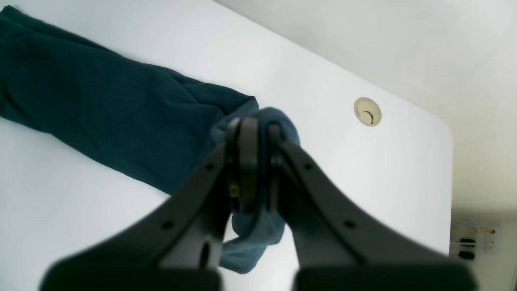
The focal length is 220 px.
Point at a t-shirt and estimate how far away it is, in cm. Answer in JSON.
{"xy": [101, 113], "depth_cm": 33.3}
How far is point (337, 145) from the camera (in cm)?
42.4
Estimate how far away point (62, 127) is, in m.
0.316
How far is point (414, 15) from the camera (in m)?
0.396
